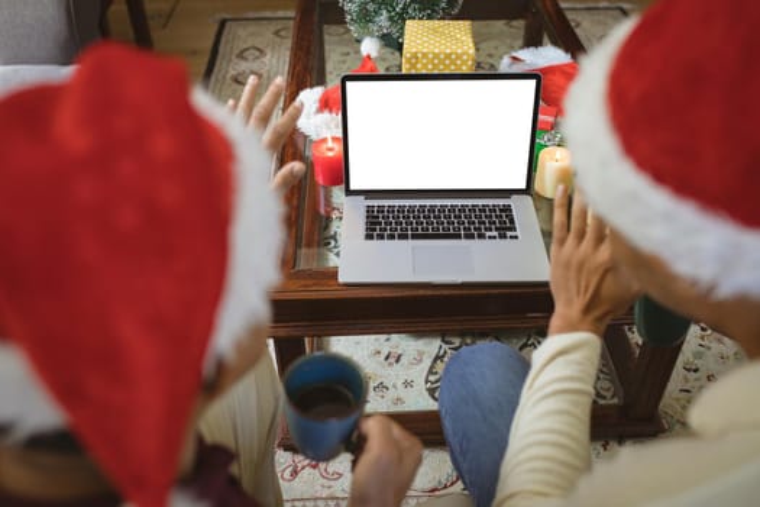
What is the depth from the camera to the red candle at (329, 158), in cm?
130.3
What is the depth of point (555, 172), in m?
1.25
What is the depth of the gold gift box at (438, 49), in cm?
141.3
